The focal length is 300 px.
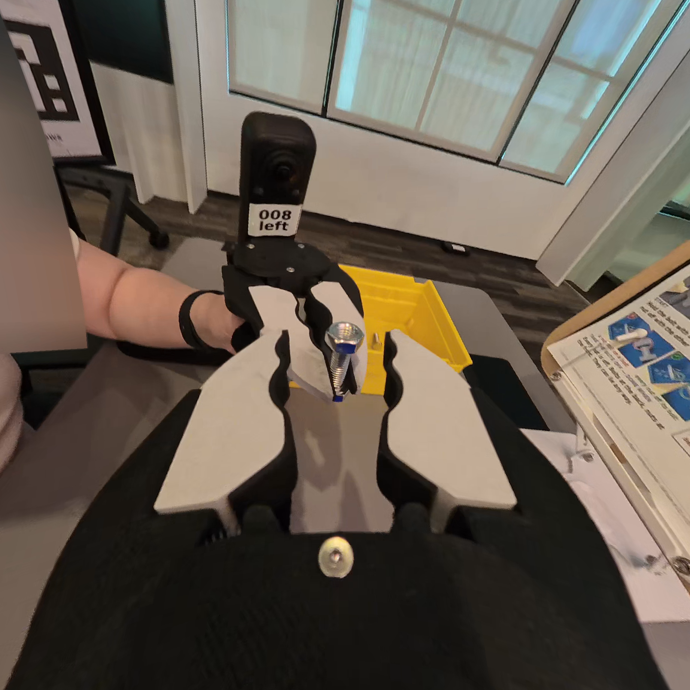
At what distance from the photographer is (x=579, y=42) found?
2190mm

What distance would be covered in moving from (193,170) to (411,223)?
1.902m

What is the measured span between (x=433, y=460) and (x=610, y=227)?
149.67 inches

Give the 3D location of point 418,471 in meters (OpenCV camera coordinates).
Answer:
(0.017, 0.029, 0.068)

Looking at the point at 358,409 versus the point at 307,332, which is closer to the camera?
the point at 307,332

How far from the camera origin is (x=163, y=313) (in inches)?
13.16

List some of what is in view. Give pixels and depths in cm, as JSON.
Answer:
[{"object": "loose bolt", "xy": [376, 340], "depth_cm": 54.3}]

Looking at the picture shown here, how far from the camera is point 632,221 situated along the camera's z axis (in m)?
2.696

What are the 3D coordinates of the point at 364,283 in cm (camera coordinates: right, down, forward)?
(3.7, -11.3, 55.4)

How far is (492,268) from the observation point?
2969mm

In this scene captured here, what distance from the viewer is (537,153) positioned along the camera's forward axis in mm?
2648

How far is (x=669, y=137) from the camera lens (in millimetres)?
2225

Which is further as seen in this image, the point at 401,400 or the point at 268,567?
the point at 401,400

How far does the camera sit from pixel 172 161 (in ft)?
7.366

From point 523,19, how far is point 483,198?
1.134 meters

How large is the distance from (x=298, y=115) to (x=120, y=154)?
1.383 m

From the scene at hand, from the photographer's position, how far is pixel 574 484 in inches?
16.49
